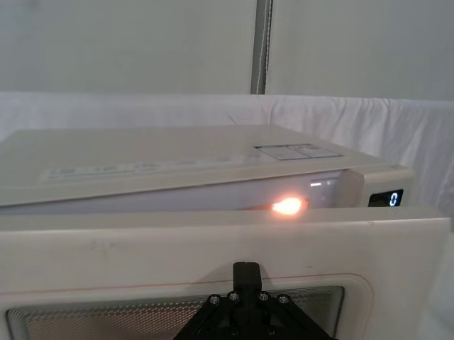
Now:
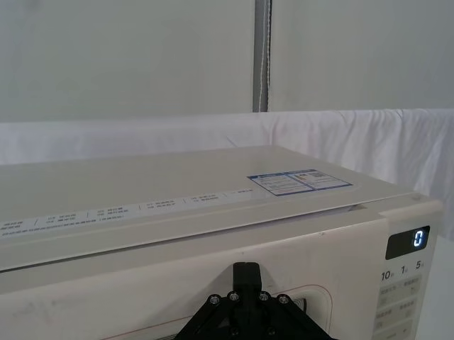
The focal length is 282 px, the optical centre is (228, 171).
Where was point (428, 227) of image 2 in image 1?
[401, 190]
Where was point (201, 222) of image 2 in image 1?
[223, 174]
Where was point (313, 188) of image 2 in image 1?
[310, 157]
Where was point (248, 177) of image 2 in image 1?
[255, 147]
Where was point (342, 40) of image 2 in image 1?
[337, 29]
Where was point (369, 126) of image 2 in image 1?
[358, 112]
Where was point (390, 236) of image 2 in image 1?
[371, 195]
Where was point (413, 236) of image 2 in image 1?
[389, 198]
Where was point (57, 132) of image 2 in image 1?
[74, 102]
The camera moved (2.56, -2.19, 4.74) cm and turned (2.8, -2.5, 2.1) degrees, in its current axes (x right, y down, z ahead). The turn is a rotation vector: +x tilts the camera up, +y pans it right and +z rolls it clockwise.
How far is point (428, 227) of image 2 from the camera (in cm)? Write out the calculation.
In image 1: (401, 190)
Lens distortion: small
Corrected for the turn = (401, 190) rotated by (-2.8, 2.5, -2.1) degrees = (420, 198)
Shift in y = 198 - 227 = -29 px
Pixels from centre = 198 - 171 = 27 px
Depth = (focal length × move down - pixels from centre × move ahead) / shift = (282 × (-2.19) - 27 × 4.74) / (-29) = (-617.58 - 127.98) / (-29) = -745.56 / (-29) = 25.7 cm
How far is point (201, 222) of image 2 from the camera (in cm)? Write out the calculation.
In image 1: (223, 174)
Lens distortion: small
Corrected for the turn = (223, 174) rotated by (-2.8, 2.5, -2.1) degrees = (236, 188)
Shift in x = 236 - 201 = 35 px
Pixels from centre = 236 - 228 = 8 px
Depth = (focal length × move right - pixels from centre × move ahead) / shift = (282 × 2.56 - 8 × 4.74) / 35 = (721.92 - 37.92) / 35 = 684 / 35 = 19.5 cm
